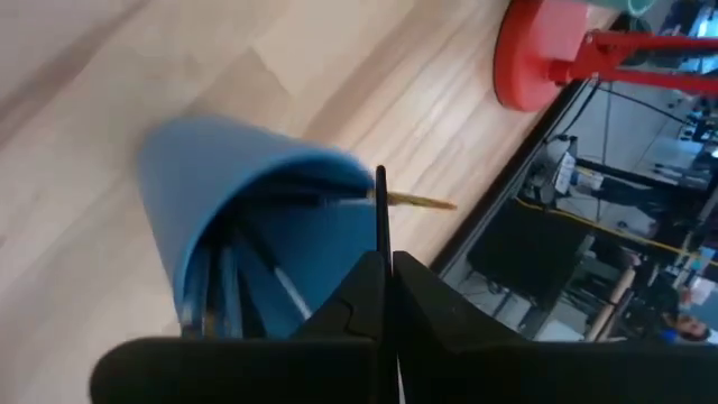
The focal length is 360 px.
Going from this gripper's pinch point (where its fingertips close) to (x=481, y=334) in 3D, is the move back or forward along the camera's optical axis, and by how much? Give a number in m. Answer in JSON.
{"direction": "back", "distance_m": 0.050}

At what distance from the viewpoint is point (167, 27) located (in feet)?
0.596

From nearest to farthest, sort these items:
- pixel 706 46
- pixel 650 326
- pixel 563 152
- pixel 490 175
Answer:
pixel 706 46
pixel 490 175
pixel 650 326
pixel 563 152

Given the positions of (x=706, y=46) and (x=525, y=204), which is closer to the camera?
(x=706, y=46)

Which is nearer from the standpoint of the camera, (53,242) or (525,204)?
(53,242)

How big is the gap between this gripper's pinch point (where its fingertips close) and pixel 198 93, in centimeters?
15.9

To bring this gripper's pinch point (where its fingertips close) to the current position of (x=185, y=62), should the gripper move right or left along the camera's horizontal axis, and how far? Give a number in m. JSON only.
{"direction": "left", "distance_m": 0.101}

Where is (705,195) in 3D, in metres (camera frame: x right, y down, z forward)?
(1.964, -0.049, 2.026)

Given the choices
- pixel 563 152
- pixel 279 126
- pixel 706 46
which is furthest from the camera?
pixel 563 152

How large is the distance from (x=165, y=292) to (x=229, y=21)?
0.567 ft

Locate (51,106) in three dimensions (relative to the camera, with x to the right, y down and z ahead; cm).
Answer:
(-13.9, -4.5, 16.5)

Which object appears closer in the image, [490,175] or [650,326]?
[490,175]

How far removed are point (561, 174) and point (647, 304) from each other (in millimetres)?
987

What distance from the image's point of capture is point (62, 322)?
0.670ft

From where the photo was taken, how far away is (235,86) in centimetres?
21.5

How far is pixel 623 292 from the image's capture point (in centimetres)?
228.6

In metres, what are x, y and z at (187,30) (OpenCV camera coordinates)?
(-0.087, -0.090, 0.188)

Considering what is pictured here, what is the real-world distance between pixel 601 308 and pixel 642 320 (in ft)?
0.839

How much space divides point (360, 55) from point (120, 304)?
9.04 inches

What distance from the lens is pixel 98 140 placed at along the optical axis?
18.2cm

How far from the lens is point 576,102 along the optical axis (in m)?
0.531

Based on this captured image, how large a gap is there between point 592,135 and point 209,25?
3.679m

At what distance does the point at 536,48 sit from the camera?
1.217 ft

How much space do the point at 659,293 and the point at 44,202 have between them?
2.995m

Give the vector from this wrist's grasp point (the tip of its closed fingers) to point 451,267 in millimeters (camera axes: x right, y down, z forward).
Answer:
(112, 62, 357)

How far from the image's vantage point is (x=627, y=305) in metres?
2.342

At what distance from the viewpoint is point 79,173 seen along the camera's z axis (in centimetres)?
18.2
